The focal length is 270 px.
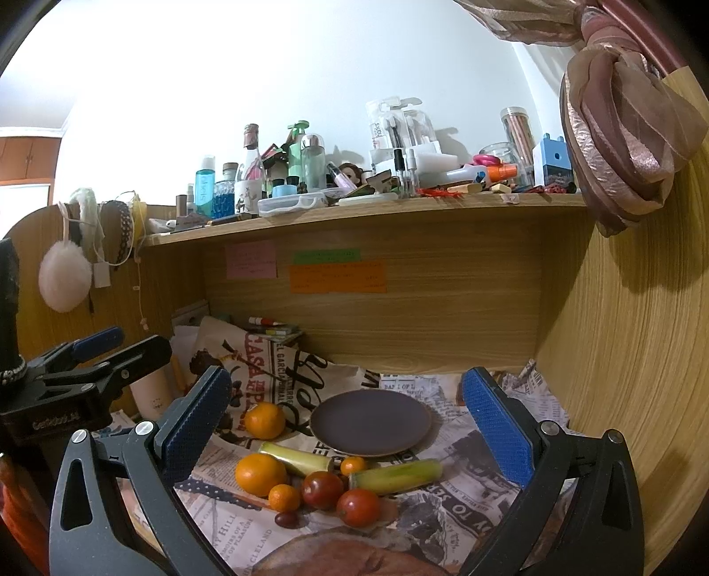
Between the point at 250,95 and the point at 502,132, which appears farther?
the point at 250,95

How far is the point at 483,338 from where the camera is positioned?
48.7cm

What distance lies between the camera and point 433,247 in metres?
0.486

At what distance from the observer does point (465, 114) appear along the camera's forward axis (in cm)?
42.7

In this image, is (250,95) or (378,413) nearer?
(378,413)

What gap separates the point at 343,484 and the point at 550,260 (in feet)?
1.547

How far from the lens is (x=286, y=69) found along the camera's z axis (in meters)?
0.502

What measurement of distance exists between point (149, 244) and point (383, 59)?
2.061 feet

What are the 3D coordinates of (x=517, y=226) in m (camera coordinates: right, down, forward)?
(0.317, -0.125, 0.428)

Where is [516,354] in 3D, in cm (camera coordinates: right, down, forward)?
(34.5, 12.4, 46.9)

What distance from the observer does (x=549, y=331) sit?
1.265ft

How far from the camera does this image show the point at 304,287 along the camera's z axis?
0.577m

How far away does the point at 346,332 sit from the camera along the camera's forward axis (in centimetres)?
56.8

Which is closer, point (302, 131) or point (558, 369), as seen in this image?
point (558, 369)

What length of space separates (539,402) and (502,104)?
1.938 ft

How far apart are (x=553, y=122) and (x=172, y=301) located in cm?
88.6

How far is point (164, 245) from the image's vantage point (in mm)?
511
